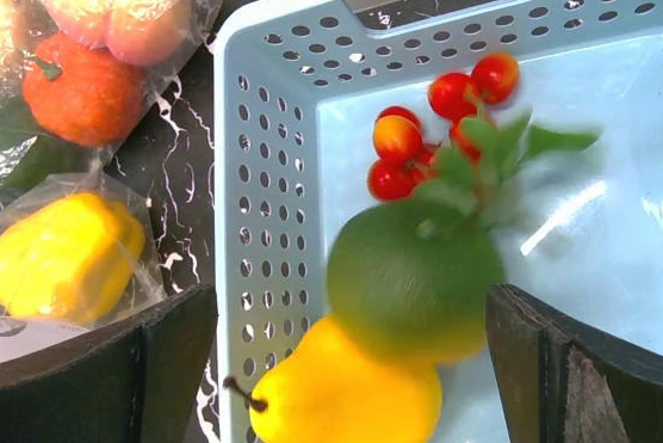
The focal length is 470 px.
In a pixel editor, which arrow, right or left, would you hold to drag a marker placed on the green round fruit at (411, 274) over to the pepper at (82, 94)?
left

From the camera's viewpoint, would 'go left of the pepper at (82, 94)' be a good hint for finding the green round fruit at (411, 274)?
no

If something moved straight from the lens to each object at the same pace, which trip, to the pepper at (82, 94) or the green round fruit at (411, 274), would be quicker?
the green round fruit

